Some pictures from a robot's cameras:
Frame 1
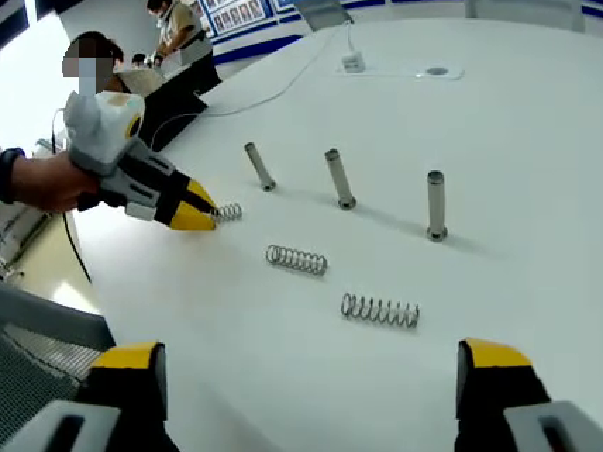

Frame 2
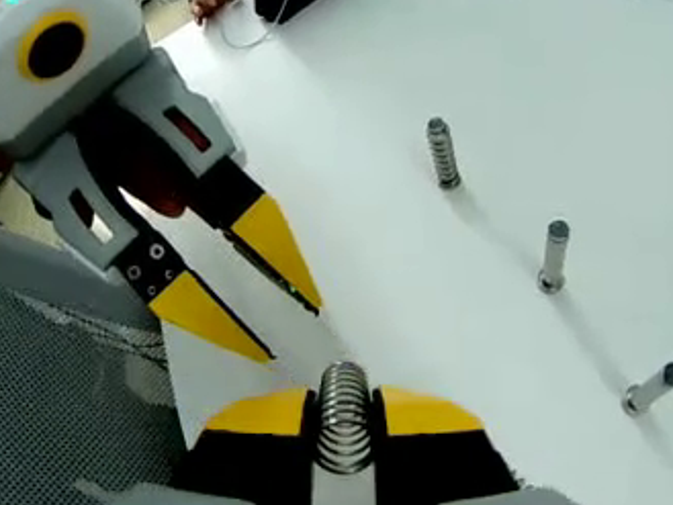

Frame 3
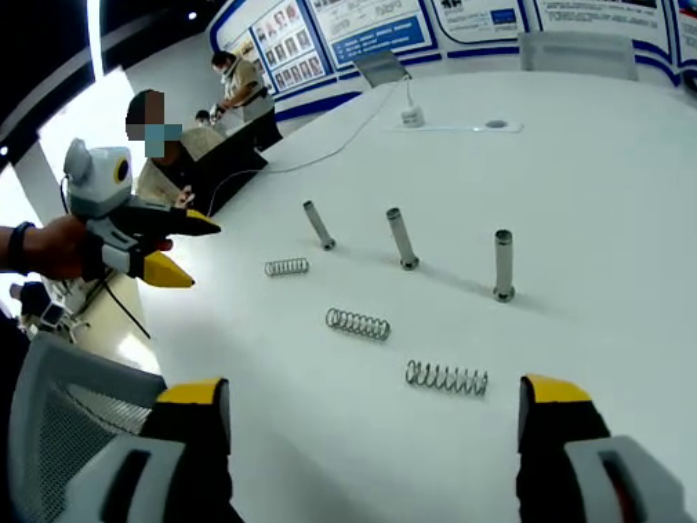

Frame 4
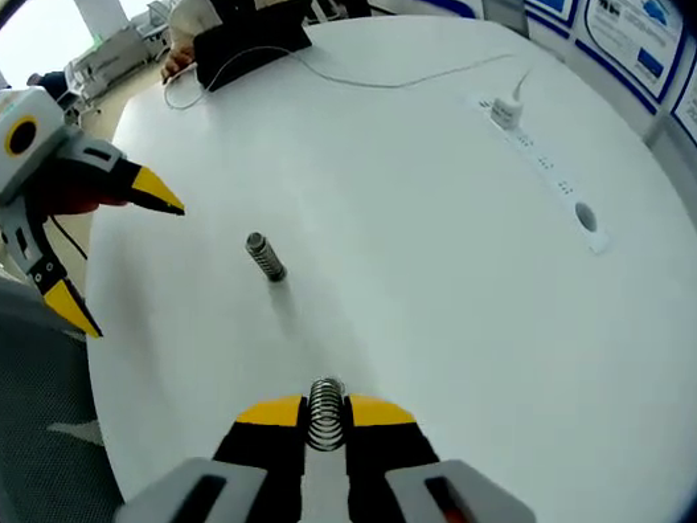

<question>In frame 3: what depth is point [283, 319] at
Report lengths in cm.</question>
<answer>Roughly 26.4 cm</answer>
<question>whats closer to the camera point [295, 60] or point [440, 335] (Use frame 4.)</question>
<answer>Point [440, 335]</answer>
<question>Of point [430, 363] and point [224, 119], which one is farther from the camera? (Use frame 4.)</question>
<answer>Point [224, 119]</answer>
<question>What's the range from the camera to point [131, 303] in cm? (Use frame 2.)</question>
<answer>Roughly 33.2 cm</answer>
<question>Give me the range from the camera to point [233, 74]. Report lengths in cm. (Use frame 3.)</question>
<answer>Roughly 193.2 cm</answer>
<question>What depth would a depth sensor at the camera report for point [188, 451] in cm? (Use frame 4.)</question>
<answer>Roughly 15.9 cm</answer>
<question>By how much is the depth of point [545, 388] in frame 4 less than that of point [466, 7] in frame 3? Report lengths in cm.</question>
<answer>114.5 cm</answer>
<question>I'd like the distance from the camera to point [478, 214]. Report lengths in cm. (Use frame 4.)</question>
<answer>Roughly 24.6 cm</answer>
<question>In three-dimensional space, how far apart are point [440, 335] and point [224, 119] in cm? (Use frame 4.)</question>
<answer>Roughly 37.6 cm</answer>
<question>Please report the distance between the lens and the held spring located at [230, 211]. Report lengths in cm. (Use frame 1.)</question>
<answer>Roughly 32.1 cm</answer>
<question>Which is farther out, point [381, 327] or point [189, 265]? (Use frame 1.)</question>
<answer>Point [189, 265]</answer>
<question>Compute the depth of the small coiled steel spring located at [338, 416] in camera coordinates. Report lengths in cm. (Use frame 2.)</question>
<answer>Roughly 11.0 cm</answer>
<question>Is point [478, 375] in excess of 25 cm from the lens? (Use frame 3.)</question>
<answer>No</answer>
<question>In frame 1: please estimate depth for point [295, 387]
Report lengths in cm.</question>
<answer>Roughly 17.0 cm</answer>
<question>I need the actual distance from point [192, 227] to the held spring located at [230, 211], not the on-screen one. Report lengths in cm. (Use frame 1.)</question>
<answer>Roughly 4.7 cm</answer>
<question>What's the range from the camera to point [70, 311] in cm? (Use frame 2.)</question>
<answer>Roughly 29.5 cm</answer>
